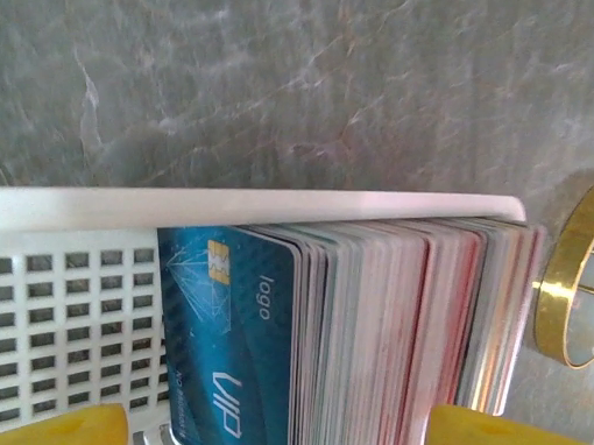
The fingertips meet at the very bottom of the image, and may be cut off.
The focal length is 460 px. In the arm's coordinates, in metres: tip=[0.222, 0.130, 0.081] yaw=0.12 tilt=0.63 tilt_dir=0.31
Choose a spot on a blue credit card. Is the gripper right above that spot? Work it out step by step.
Blue credit card: pixel (227, 276)
Going straight down, the gripper lands at: (161, 313)
Error right in the image ≈ 0.008 m
Error up in the image ≈ 0.019 m
Image right, in the arm's axes = (cos(yaw), sin(yaw)) = (cos(0.12), sin(0.12)) = (0.993, 0.120)
Image up, in the arm's axes = (-sin(yaw), cos(yaw)) = (-0.120, 0.993)
Move = error right · image right + error up · image up = 0.008 · (0.993, 0.120) + 0.019 · (-0.120, 0.993) = (0.006, 0.020) m
Target = tip + move = (0.222, 0.130) + (0.006, 0.020) = (0.228, 0.150) m
Length of the move = √(0.006² + 0.020²) = 0.021 m
Lined up (within 0.02 m)? 0.021 ≥ 0.02, so no
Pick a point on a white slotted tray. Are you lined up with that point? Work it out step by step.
White slotted tray: pixel (30, 290)
Going straight down, the gripper lands at: (161, 313)
Error right in the image ≈ -0.034 m
Error up in the image ≈ 0.014 m
Image right, in the arm's axes = (cos(yaw), sin(yaw)) = (cos(0.12), sin(0.12)) = (0.993, 0.120)
Image up, in the arm's axes = (-sin(yaw), cos(yaw)) = (-0.120, 0.993)
Move = error right · image right + error up · image up = -0.034 · (0.993, 0.120) + 0.014 · (-0.120, 0.993) = (-0.035, 0.010) m
Target = tip + move = (0.222, 0.130) + (-0.035, 0.010) = (0.187, 0.140) m
Length of the move = √((-0.035)² + 0.010²) = 0.036 m
Lined up (within 0.02 m)? 0.036 ≥ 0.02, so no
